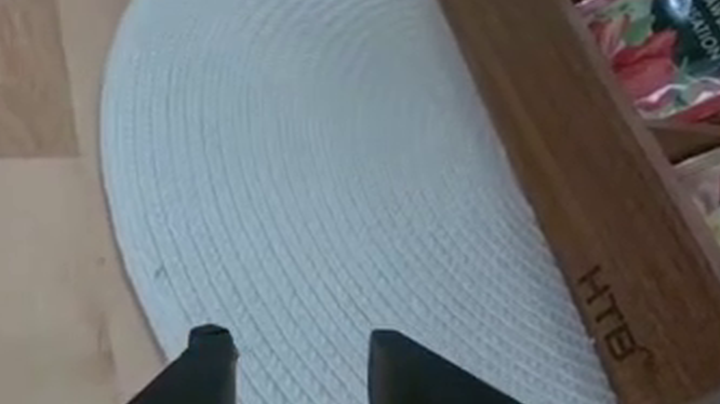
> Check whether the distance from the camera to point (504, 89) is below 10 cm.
No
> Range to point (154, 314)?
Approx. 17.6 cm
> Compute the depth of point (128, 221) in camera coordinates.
Approx. 19.1 cm
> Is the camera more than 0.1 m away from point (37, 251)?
Yes
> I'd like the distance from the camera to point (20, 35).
Approx. 21.9 cm
